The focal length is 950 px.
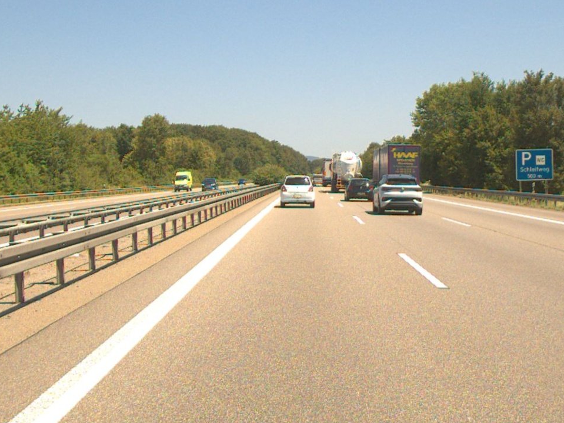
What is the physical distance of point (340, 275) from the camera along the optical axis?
14857mm

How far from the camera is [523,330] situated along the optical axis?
9.64 metres

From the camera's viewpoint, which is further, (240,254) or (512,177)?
(512,177)

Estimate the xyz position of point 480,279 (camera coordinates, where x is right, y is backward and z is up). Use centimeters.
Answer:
(304, -1446, -99)

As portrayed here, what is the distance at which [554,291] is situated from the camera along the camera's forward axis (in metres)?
13.0

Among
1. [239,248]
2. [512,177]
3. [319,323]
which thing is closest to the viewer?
[319,323]

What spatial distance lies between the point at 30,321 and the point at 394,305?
4205mm

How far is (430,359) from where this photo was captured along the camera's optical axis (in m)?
8.12

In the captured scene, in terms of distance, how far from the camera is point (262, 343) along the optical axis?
8831mm

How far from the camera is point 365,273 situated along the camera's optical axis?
596 inches

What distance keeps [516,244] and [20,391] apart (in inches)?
658

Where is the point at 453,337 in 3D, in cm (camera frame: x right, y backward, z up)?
(165, -913, -116)

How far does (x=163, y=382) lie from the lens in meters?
7.17

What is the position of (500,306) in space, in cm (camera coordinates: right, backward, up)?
(264, -1142, -109)

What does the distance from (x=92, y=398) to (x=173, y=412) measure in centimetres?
73

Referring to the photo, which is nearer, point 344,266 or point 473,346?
point 473,346

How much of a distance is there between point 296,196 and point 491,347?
36005 millimetres

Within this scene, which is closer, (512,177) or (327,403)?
(327,403)

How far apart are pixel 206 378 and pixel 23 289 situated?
5.14 m

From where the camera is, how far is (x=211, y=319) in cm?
1031

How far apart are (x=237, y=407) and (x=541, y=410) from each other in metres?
2.03

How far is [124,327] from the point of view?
9.62 meters

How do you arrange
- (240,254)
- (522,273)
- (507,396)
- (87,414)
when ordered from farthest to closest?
1. (240,254)
2. (522,273)
3. (507,396)
4. (87,414)
